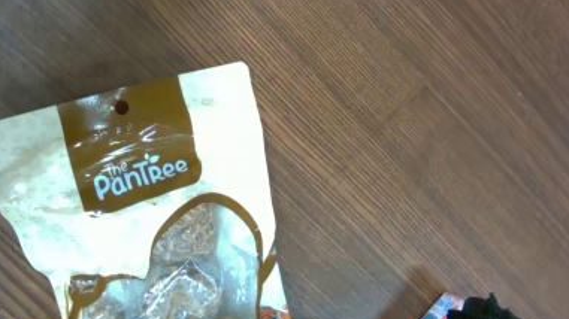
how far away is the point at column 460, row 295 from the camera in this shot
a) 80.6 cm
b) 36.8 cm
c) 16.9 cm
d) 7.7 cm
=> b)
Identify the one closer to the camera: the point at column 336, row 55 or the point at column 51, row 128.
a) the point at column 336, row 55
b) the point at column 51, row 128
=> b)
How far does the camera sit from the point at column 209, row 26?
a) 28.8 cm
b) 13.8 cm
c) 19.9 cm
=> a)
